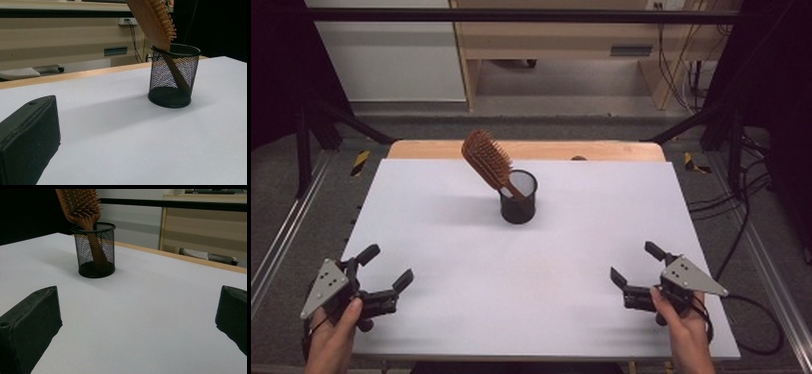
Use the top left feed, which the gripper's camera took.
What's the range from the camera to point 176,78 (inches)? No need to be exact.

14

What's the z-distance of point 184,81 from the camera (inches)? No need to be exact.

14

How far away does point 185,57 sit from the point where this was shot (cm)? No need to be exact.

33

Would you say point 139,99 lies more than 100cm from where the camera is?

No.

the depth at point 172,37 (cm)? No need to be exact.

32

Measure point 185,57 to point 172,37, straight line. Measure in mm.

39

